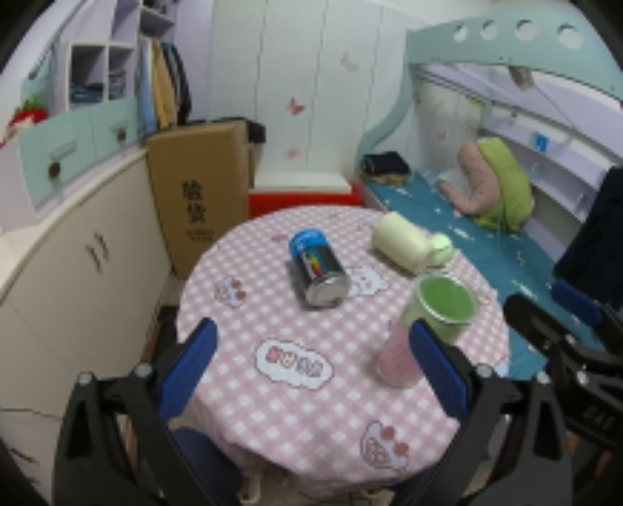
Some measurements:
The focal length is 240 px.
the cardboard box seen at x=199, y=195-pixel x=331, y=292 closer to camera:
pixel x=331, y=292
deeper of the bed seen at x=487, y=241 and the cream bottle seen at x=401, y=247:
bed
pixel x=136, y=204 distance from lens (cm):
83
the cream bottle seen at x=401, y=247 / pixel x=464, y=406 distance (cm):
36
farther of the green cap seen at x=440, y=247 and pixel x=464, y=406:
green cap seen at x=440, y=247
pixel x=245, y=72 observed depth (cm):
123
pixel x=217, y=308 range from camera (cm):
32
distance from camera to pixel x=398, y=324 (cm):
22
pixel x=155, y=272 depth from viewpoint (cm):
104
